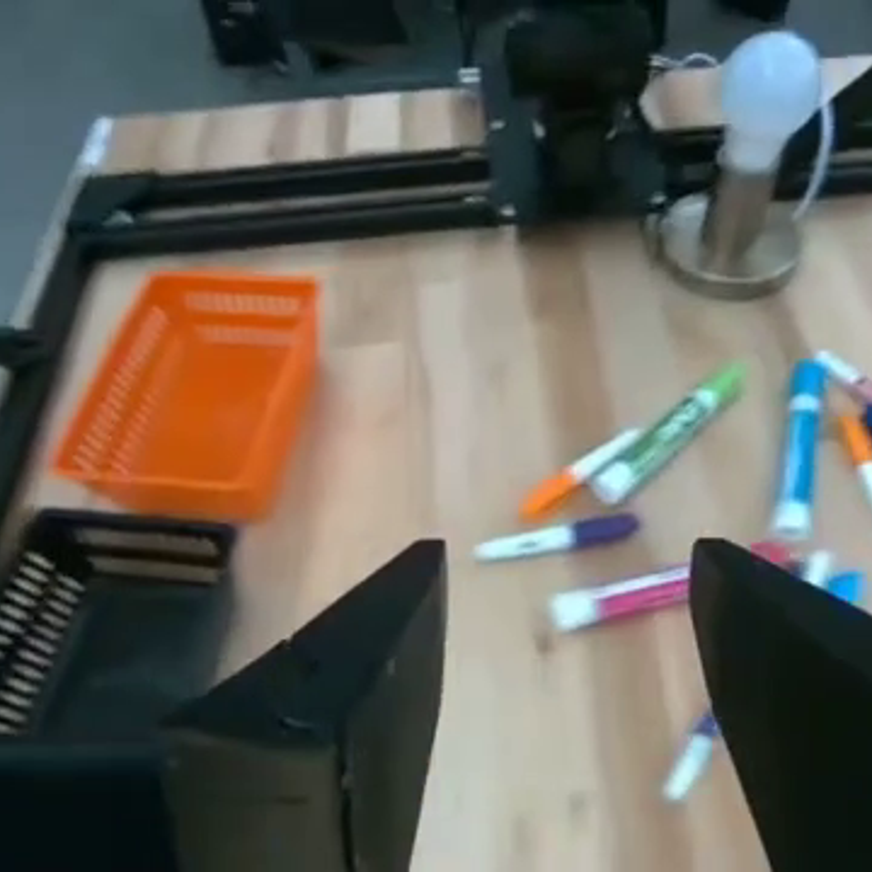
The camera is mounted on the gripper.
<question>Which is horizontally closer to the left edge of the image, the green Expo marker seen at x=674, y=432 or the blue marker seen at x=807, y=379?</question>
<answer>the green Expo marker</answer>
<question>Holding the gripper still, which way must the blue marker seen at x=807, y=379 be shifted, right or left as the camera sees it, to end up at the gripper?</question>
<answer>left</answer>
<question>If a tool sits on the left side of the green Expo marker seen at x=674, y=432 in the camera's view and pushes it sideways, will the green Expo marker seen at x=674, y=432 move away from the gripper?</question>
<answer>yes</answer>
